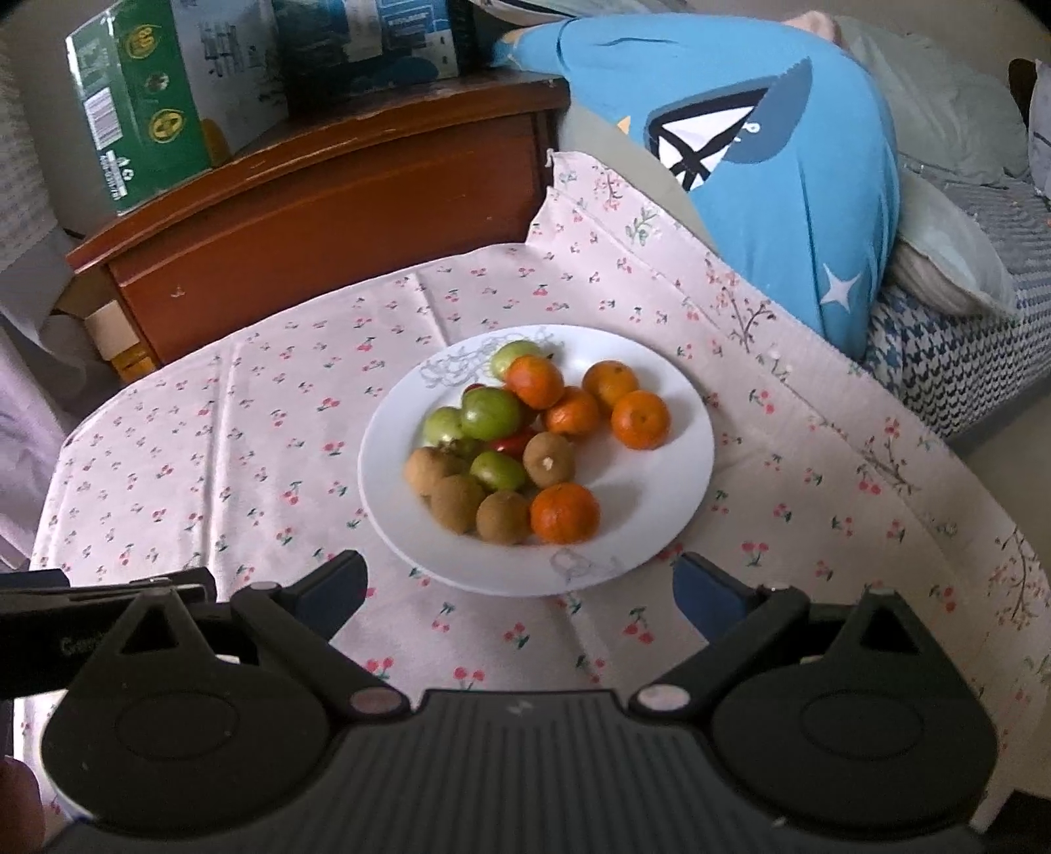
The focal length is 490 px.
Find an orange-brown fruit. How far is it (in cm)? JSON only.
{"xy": [563, 514], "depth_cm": 22.7}
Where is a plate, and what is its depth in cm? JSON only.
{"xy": [648, 493], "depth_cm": 25.4}
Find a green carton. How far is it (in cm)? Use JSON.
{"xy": [205, 78], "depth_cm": 27.2}
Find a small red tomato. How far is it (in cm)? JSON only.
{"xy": [512, 446], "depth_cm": 27.3}
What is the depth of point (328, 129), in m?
0.323
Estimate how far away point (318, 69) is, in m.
0.465
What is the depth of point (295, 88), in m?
0.484
